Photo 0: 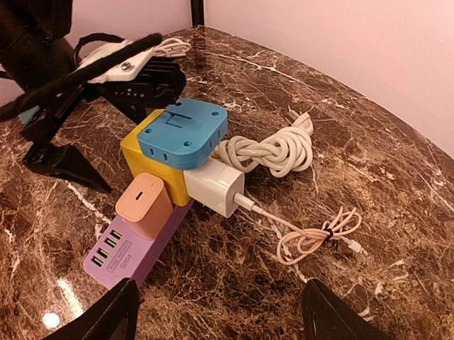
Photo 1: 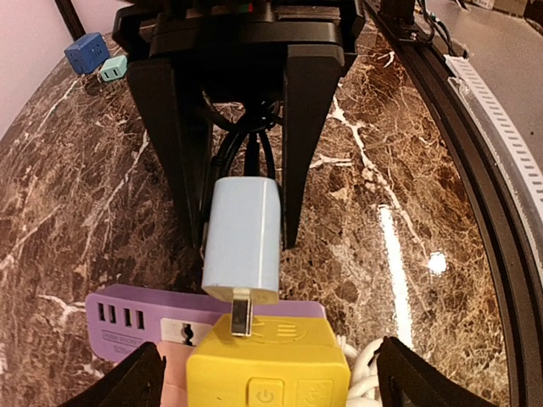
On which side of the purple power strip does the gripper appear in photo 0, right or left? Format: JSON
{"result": "right"}

